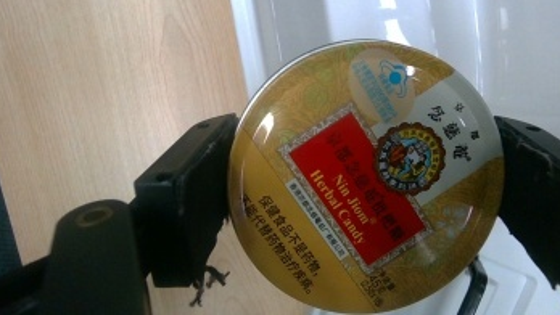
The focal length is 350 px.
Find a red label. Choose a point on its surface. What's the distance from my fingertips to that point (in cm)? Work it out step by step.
Where the fingertips would meet: pixel (353, 142), depth ≈ 11.2 cm
Red label: pixel (372, 212), depth ≈ 8.3 cm
Ahead = object depth − fingertip depth = 8.3 − 11.2 = -2.9 cm
Right of the fingertips ≈ 0.2 cm
Down from the fingertips ≈ 1.5 cm
Straight-line distance = √(ahead² + right² + down²) = √((-2.9)² + 0.2² + 1.5²) = 3.3 cm
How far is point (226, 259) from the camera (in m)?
0.252
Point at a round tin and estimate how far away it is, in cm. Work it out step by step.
Position in the image: (367, 164)
Edge pixels: (230, 175), (502, 175)
Span in pixels = 502 − 230 = 272 px
True span ≈ 6.6 cm
Depth = focal length × true span ÷ span in pixels = 350 × 6.6 ÷ 272 = 8.5 cm
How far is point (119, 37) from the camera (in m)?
0.231
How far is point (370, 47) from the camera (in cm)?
8.0
